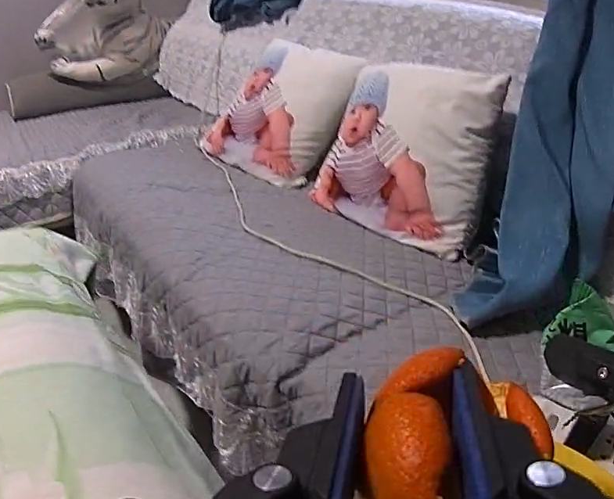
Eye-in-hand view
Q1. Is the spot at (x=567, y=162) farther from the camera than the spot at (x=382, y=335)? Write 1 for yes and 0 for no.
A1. 1

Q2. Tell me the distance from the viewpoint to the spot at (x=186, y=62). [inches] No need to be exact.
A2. 73 inches.

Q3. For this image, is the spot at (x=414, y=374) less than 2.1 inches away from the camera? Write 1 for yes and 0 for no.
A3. 0

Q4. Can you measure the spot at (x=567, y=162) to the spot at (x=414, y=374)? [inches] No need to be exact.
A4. 33 inches.

